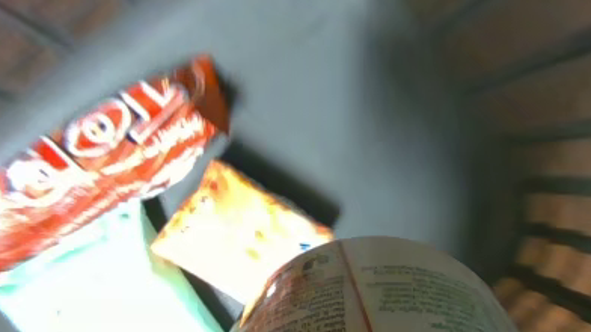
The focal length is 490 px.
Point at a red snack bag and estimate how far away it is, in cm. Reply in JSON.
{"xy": [127, 150], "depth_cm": 22.3}
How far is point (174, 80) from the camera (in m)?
0.234
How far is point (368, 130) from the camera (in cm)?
26.3
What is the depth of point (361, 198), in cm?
26.9
